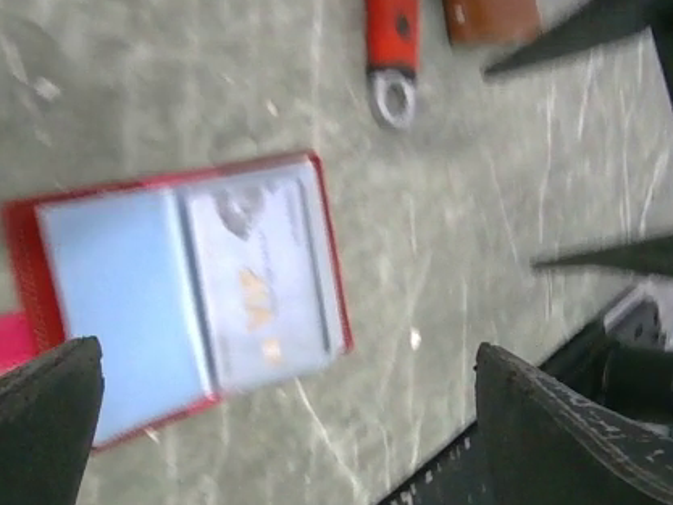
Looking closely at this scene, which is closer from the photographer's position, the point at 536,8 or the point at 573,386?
the point at 536,8

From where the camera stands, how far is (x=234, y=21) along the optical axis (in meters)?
0.334

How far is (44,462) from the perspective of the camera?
0.116 meters

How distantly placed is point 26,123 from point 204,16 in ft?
0.329

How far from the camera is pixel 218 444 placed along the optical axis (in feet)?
1.053

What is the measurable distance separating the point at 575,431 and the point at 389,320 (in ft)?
1.005

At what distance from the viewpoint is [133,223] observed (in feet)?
0.924

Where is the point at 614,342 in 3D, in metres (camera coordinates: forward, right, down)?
(0.566, 0.224, 0.073)

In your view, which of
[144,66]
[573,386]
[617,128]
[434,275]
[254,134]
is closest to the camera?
[144,66]

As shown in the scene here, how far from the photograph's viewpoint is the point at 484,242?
46.5 cm

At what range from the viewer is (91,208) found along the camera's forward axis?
271 millimetres

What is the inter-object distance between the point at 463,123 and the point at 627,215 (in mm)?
233

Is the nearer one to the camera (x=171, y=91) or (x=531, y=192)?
(x=171, y=91)

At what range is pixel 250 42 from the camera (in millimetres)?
340

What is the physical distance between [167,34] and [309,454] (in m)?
0.215

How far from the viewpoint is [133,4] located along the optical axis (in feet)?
0.979

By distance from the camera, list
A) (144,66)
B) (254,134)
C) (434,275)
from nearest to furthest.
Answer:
1. (144,66)
2. (254,134)
3. (434,275)

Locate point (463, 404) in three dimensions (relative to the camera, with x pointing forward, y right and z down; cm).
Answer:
(44.6, 8.1, 9.7)

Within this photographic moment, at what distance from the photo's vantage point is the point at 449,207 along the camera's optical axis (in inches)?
17.35

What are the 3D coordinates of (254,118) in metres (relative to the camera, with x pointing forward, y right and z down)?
(0.340, -0.040, -0.065)

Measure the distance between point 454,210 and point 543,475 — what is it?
13.64 inches

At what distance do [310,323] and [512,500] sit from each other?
21.3 cm

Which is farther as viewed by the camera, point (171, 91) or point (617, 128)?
point (617, 128)
